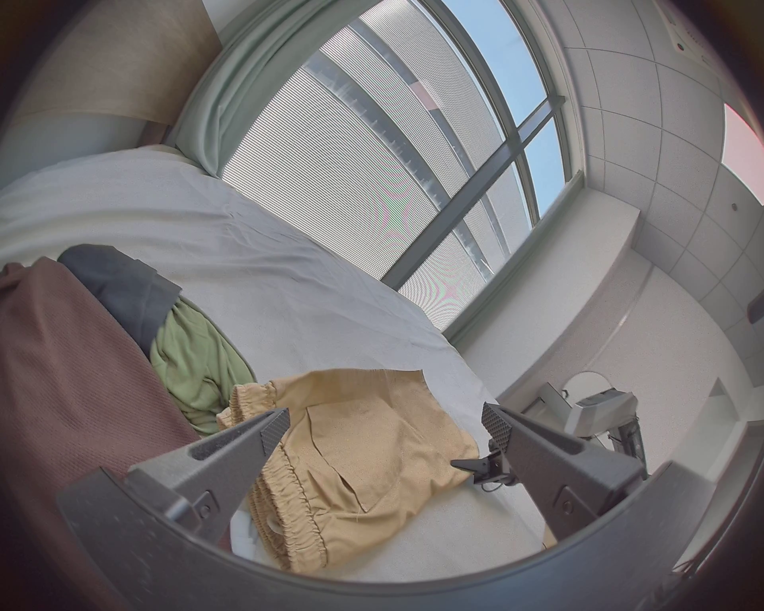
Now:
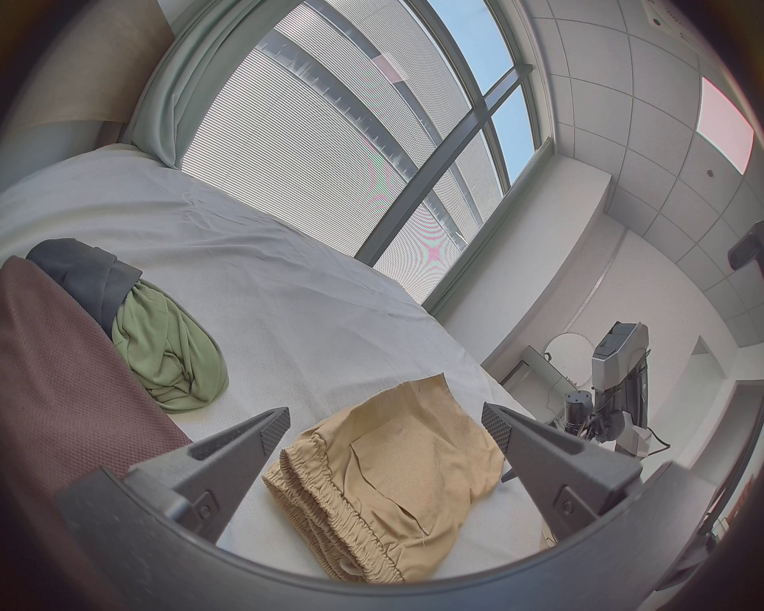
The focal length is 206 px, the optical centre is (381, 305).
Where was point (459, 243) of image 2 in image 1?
[485, 273]
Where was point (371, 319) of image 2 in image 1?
[394, 348]
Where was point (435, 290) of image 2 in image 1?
[457, 319]
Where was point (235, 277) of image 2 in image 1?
[270, 298]
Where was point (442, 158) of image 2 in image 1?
[474, 188]
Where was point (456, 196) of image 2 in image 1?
[485, 226]
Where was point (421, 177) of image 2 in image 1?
[453, 206]
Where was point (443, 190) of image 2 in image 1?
[472, 219]
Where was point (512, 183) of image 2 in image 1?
[542, 215]
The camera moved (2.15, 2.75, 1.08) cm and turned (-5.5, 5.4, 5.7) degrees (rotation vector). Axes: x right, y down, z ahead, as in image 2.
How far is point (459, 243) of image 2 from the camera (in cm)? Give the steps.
Same point in image 1: (485, 273)
Lens distortion: small
With the camera's turn undone = (485, 273) rotated by (5.5, -5.4, -5.7) degrees = (459, 245)
Shift in y = 245 − 243 = 2 px, too small to triangulate
Depth by eye ≈ 203.6 cm
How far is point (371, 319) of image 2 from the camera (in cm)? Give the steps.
Same point in image 1: (394, 348)
Lens distortion: small
With the camera's turn undone = (394, 348) rotated by (5.5, -5.4, -5.7) degrees = (378, 327)
Shift in y = 327 − 319 = 8 px, too small to triangulate
Depth by eye ≈ 62.1 cm
